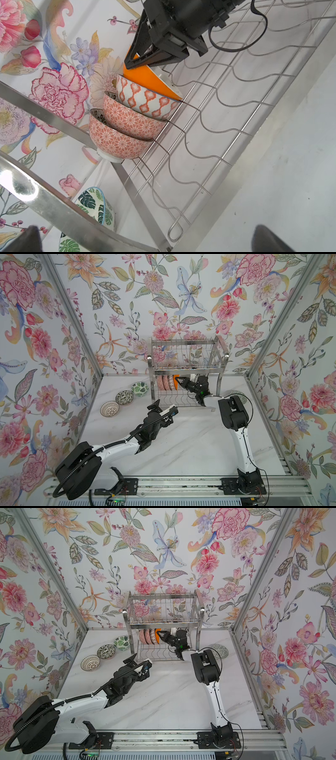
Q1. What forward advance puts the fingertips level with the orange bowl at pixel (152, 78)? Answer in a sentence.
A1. For the fingertips to be even with the orange bowl at pixel (152, 78), the arm must advance 232 mm.

